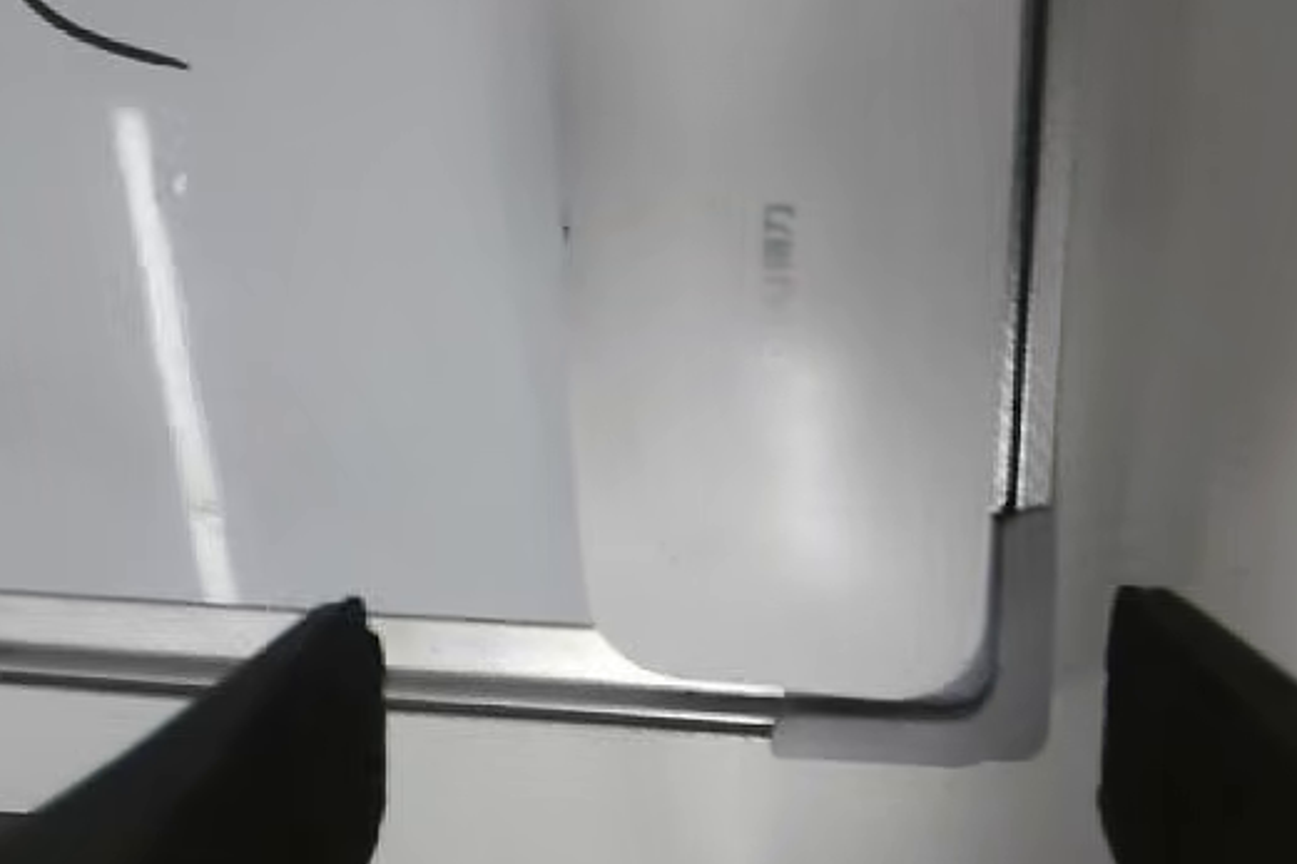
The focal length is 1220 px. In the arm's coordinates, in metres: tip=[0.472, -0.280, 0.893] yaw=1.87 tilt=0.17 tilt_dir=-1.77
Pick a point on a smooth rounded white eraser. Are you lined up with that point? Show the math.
Smooth rounded white eraser: pixel (782, 292)
Spot straight below the gripper: (792, 457)
Error right in the image ≈ -0.001 m
Error up in the image ≈ 0.023 m
Image right, in the arm's axes = (cos(yaw), sin(yaw)) = (cos(1.87), sin(1.87)) = (-0.295, 0.956)
Image up, in the arm's axes = (-sin(yaw), cos(yaw)) = (-0.956, -0.295)
Move = error right * image right + error up * image up = -0.001 * (-0.295, 0.956) + 0.023 * (-0.956, -0.295) = (-0.022, -0.008) m
New position = tip + move = (0.472, -0.280) + (-0.022, -0.008) = (0.450, -0.288) m
Length of the move = sqrt((-0.022)^2 + (-0.008)^2) = 0.023 m
Lined up (within 0.02 m)? 0.023 >= 0.02, so no
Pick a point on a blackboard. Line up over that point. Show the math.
Blackboard: pixel (272, 319)
Spot straight below the gripper: (792, 457)
Error right in the image ≈ -0.095 m
Error up in the image ≈ 0.008 m
Image right, in the arm's axes = (cos(yaw), sin(yaw)) = (cos(1.87), sin(1.87)) = (-0.295, 0.956)
Image up, in the arm's axes = (-sin(yaw), cos(yaw)) = (-0.956, -0.295)
Move = error right * image right + error up * image up = -0.095 * (-0.295, 0.956) + 0.008 * (-0.956, -0.295) = (0.020, -0.093) m
New position = tip + move = (0.472, -0.280) + (0.020, -0.093) = (0.492, -0.373) m
Length of the move = sqrt(0.020^2 + (-0.093)^2) = 0.095 m
Lined up to begin with (within 0.02 m)? 0.095 >= 0.02, so no
